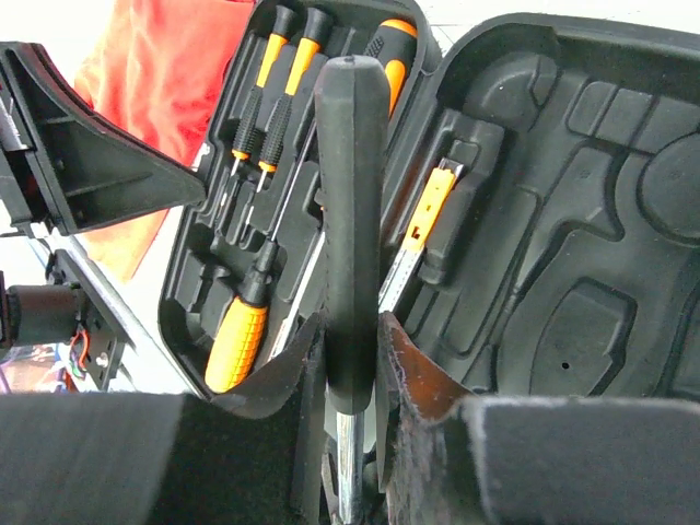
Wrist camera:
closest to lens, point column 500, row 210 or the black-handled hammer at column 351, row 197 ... The black-handled hammer at column 351, row 197.
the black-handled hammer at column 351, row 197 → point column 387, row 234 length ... 10 centimeters.
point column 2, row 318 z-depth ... 39 centimeters.
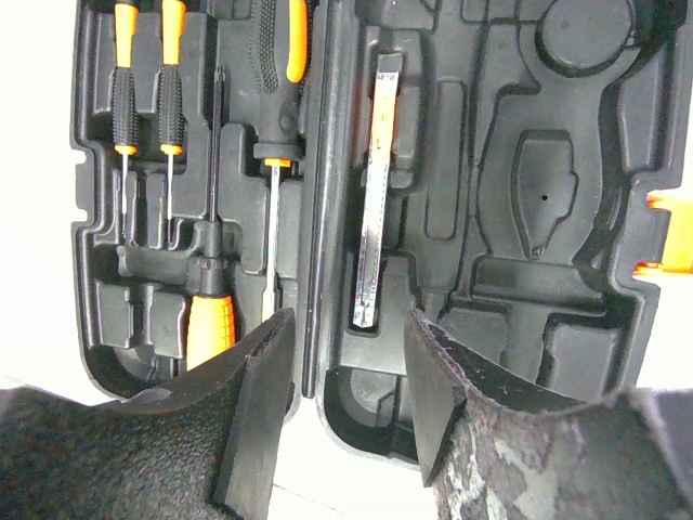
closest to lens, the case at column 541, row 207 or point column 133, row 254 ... The case at column 541, row 207.
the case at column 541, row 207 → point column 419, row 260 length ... 6 centimeters.
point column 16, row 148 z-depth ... 29 centimeters.
